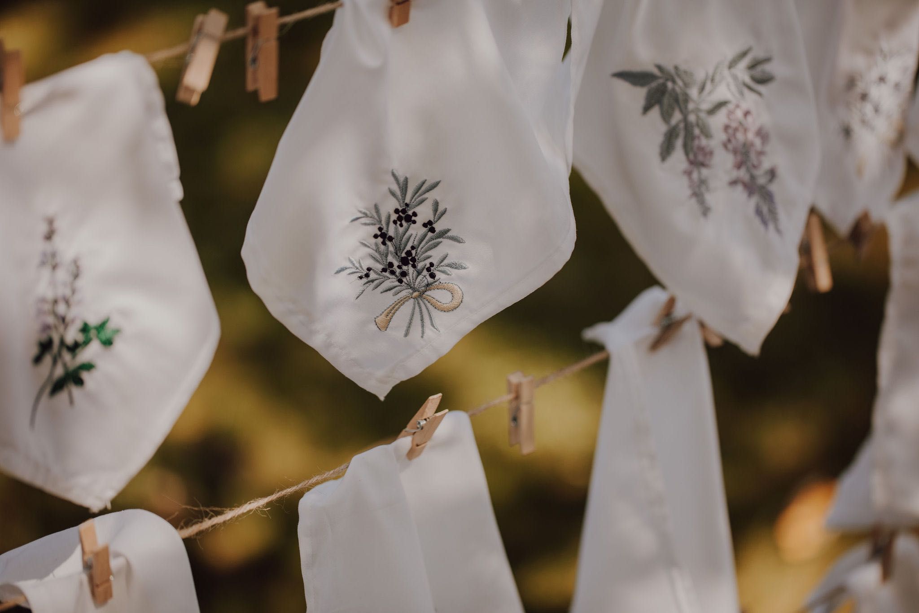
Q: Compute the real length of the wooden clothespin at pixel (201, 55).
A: Approximately 4.3 cm.
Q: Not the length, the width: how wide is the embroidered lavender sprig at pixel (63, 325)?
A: About 3.6 cm across.
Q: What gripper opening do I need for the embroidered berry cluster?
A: That'd be about 5.3 cm.
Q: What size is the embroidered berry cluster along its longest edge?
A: around 7.7 cm
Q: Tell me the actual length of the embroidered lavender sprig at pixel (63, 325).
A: Looks like 8.5 cm.
